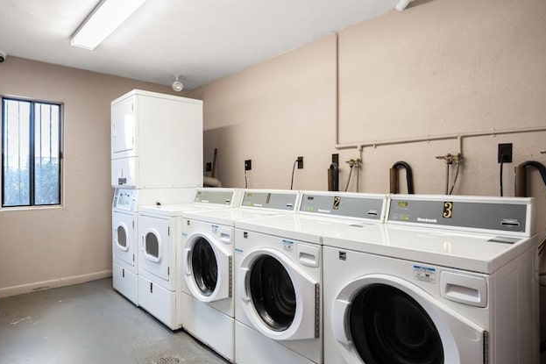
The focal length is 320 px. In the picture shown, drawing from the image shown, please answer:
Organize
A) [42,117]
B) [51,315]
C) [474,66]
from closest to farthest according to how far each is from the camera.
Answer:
[474,66] → [51,315] → [42,117]

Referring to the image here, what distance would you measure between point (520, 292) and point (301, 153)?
6.74 ft

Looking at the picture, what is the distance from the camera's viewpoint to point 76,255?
3734 mm

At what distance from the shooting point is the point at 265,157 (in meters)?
3.47

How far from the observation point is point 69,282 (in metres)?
3.68

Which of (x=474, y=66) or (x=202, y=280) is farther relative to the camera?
(x=202, y=280)

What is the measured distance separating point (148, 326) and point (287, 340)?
1.52 m

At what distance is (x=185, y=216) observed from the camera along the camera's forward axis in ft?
8.26

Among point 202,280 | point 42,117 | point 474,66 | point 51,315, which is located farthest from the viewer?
point 42,117

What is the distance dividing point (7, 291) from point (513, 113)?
4.65m

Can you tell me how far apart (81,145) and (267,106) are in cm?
225

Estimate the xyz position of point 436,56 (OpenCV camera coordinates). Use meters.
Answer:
(1.12, -0.86, 2.20)

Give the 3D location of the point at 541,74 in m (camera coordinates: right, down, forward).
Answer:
(1.51, -0.61, 1.81)

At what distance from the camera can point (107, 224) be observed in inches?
156

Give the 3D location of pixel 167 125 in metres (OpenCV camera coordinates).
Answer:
(-1.07, -0.57, 3.27)

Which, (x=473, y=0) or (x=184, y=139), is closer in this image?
(x=473, y=0)

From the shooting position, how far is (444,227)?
5.51ft

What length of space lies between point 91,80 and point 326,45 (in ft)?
9.19

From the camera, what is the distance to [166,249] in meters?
2.61

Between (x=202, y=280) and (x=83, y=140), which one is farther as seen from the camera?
(x=83, y=140)

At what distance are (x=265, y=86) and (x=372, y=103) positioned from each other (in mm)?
1305

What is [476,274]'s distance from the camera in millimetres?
1068

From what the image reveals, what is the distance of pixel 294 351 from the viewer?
1.70 metres
